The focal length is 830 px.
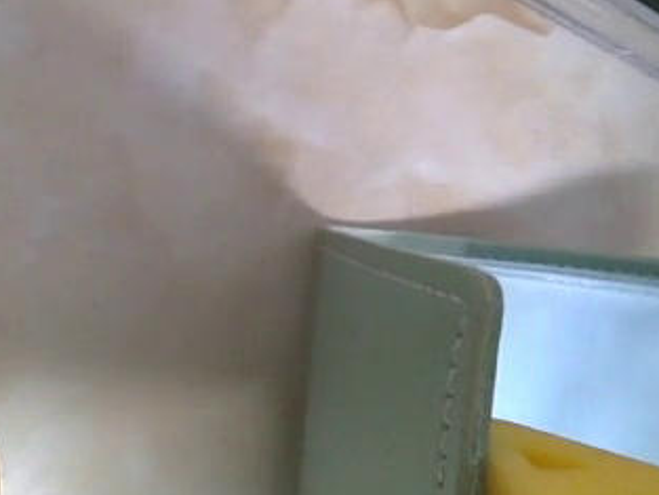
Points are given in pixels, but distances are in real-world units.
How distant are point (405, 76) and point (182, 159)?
48 millimetres

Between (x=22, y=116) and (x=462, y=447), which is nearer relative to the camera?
(x=462, y=447)

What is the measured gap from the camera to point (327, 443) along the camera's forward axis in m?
0.135

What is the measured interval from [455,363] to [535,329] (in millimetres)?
76

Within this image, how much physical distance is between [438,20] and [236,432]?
0.086 meters

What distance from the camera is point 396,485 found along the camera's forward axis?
0.104 metres

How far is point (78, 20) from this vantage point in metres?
0.124

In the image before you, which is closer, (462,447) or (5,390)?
(462,447)

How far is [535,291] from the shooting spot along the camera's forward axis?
0.529ft

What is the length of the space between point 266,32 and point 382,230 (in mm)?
44

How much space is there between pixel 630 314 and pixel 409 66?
6.2 cm

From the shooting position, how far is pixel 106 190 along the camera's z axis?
0.428 ft

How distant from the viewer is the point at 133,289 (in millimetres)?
135

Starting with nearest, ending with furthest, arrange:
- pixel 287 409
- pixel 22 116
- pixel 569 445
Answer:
1. pixel 569 445
2. pixel 22 116
3. pixel 287 409

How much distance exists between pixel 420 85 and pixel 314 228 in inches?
1.39

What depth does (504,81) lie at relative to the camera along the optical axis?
0.564ft

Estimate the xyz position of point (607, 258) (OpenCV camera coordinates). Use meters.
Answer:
(0.051, 0.001, 0.162)

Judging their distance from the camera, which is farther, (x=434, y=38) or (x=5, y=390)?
(x=434, y=38)

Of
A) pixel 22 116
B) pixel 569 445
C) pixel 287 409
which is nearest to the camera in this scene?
pixel 569 445

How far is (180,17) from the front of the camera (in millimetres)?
133

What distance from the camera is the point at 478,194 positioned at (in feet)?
0.565

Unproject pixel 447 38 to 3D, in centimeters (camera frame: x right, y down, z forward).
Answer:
(2.3, -4.1, 16.3)

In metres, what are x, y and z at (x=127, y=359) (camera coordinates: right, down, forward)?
(-0.033, 0.018, 0.136)
